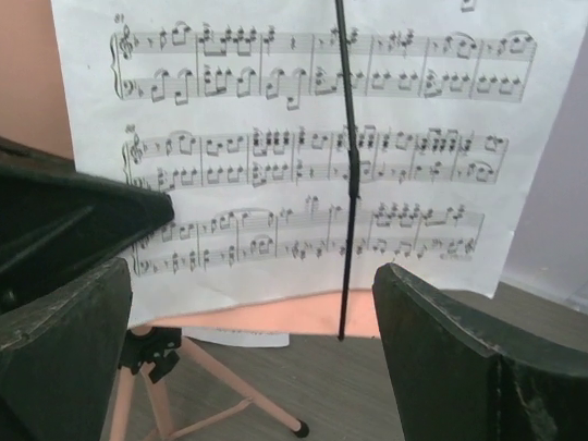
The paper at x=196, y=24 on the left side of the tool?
yes

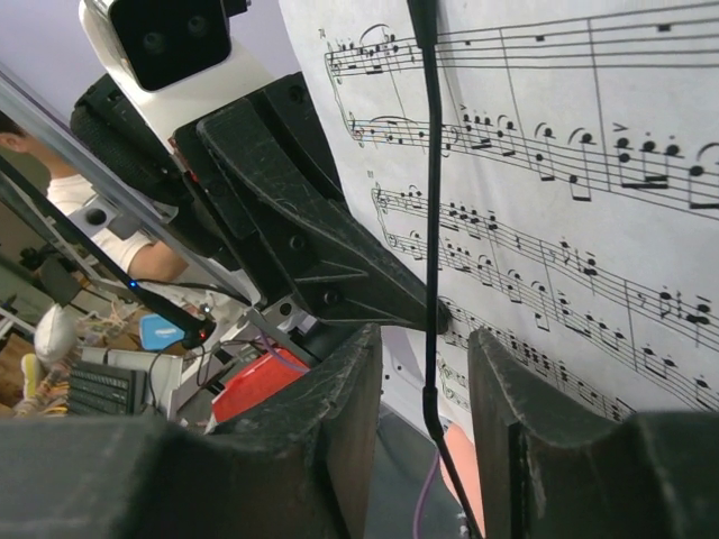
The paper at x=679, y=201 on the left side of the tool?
no

